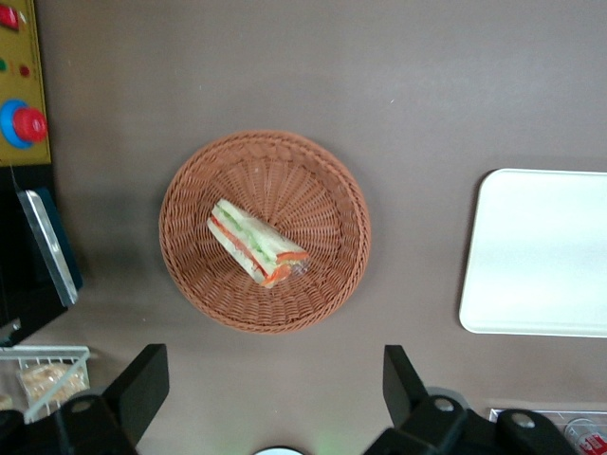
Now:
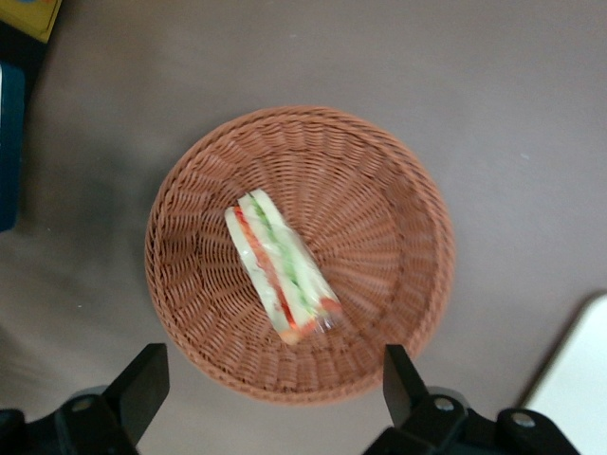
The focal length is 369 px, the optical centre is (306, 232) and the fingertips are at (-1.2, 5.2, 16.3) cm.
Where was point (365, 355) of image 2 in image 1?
[336, 278]
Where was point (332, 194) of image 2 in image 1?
[270, 183]
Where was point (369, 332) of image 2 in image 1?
[334, 262]
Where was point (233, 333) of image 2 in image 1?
[248, 298]
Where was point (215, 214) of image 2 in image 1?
[202, 226]
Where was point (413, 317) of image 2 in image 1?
[354, 241]
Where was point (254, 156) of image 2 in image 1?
[210, 179]
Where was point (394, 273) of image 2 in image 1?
[335, 217]
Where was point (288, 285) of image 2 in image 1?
[256, 254]
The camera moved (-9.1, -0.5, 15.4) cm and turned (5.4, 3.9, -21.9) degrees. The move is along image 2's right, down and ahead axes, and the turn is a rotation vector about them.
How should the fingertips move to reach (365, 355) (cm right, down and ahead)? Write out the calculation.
Same point in image 1: (336, 278)
Lens distortion: small
With the camera's turn undone = (336, 278) rotated by (-5.4, -3.9, 21.9) degrees = (285, 316)
Disparity in x = 285 − 365 = -80 px
Pixels from centre = 285 − 306 = -21 px
Depth = (focal length × move right − pixels from centre × move ahead) / disparity = (369 × (-9.1) − (-21) × 15.4) / (-80) = (-3357.9 − (-323.4)) / (-80) = -3034.5 / (-80) = 37.9 cm
Right of the camera ≈ 6.2 cm
Down from the camera ≈ 12.8 cm
Offset = (right, down, depth) − fingertips = (6.2, 12.8, 37.9) − (-1.2, 5.2, 16.3) = (7.4, 7.6, 21.6) cm
Would the fingertips close on that exact spot? no
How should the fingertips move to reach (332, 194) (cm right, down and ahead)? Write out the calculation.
Same point in image 1: (270, 183)
Lens distortion: small
With the camera's turn undone = (270, 183) rotated by (-5.4, -3.9, 21.9) degrees = (260, 202)
Disparity in x = 260 − 332 = -72 px
Pixels from centre = 260 − 306 = -46 px
Depth = (focal length × move right − pixels from centre × move ahead) / disparity = (369 × (-9.1) − (-46) × 15.4) / (-72) = (-3357.9 − (-708.4)) / (-72) = -2649.5 / (-72) = 36.8 cm
Right of the camera = (x − centre x) × depth / focal length = (332 − 306) × 36.8 / 369 = 2.6 cm
Down from the camera = (y − centre y) × depth / focal length = (194 − 232) × 36.8 / 369 = -3.8 cm
Offset = (right, down, depth) − fingertips = (2.6, -3.8, 36.8) − (-1.2, 5.2, 16.3) = (3.8, -9.0, 20.5) cm
Would the fingertips close on that exact spot? no
